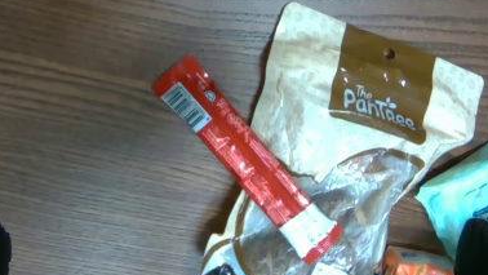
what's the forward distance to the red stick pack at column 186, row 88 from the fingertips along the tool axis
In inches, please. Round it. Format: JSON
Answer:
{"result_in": 7}
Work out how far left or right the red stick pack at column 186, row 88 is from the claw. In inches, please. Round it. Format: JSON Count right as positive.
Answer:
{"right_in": -1}
